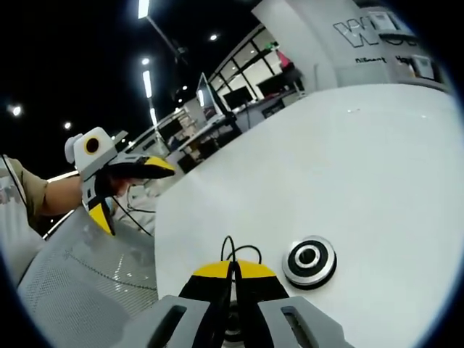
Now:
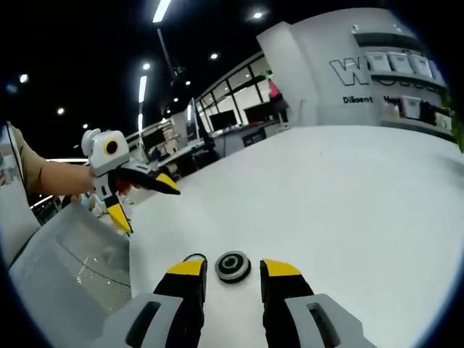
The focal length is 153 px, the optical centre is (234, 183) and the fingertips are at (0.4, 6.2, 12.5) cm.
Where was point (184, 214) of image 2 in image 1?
[210, 199]
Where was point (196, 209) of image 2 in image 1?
[221, 191]
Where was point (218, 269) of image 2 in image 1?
[288, 268]
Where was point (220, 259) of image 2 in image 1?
[288, 253]
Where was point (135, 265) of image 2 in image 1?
[162, 265]
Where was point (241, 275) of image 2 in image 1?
[327, 276]
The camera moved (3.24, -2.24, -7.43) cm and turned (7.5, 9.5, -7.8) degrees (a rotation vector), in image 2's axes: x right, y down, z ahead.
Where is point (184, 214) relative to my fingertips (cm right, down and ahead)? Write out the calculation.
Same point in image 1: (210, 199)
Lens distortion: small
Corrected for the turn = (210, 199) rotated by (-7.5, -9.5, 7.8) degrees = (179, 215)
Shift in x = 179 - 184 = -5 px, too small to triangulate
Estimated depth: about 35.1 cm
Right of the camera: about -11.9 cm
Down from the camera: about 7.6 cm
Offset = (right, down, depth) - fingertips = (-11.9, 7.6, 35.1) - (0.4, 6.2, 12.5) = (-12.3, 1.4, 22.6) cm
Would closing now pinch that exact spot? no
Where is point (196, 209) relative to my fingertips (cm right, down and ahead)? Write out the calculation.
Same point in image 1: (221, 191)
Lens distortion: small
Corrected for the turn = (221, 191) rotated by (-7.5, -9.5, 7.8) degrees = (192, 208)
Shift in x = 192 - 196 = -4 px, too small to triangulate
Estimated depth: about 35.8 cm
Right of the camera: about -9.1 cm
Down from the camera: about 6.3 cm
Offset = (right, down, depth) - fingertips = (-9.1, 6.3, 35.8) - (0.4, 6.2, 12.5) = (-9.5, 0.1, 23.3) cm
Would closing now pinch that exact spot? no
